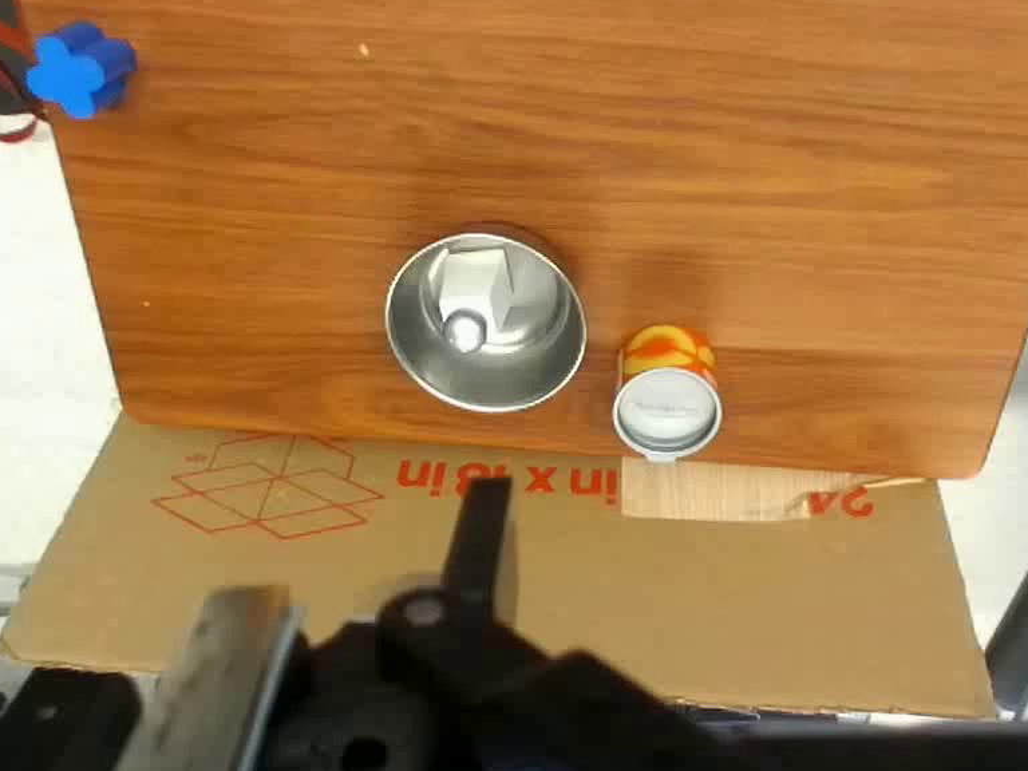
Suppose the blue flower-shaped block at pixel (x=83, y=63) leans over sideways onto the can at pixel (x=667, y=414). Which side of the blue flower-shaped block at pixel (x=83, y=63) should be propped, left or right, camera's view?
Answer:
right
If a wiper moved leftward across the whole photo, which would it pass later, the can at pixel (x=667, y=414) or the blue flower-shaped block at pixel (x=83, y=63)?
Answer:
the blue flower-shaped block
